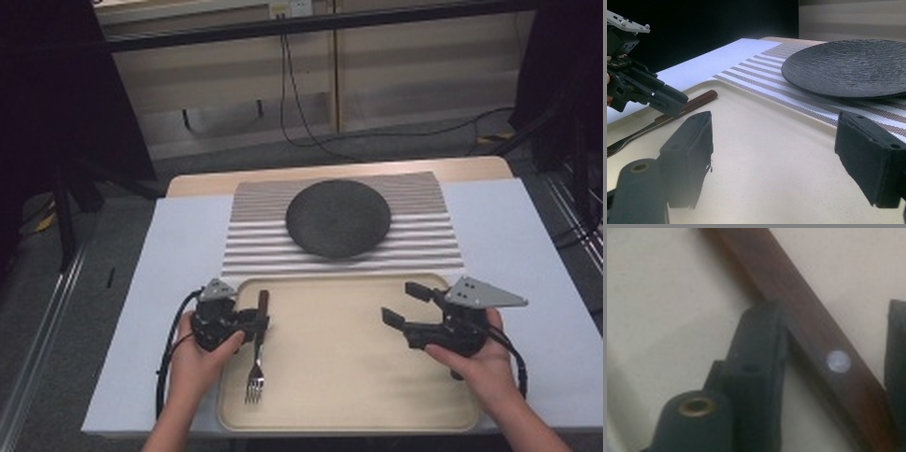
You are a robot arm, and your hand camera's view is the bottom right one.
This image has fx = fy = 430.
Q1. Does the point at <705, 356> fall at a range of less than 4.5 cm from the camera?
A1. No.

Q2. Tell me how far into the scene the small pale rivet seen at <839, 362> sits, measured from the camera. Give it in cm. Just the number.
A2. 9.3

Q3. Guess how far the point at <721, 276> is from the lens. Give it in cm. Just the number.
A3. 12.0

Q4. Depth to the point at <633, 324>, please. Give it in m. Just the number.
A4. 0.111

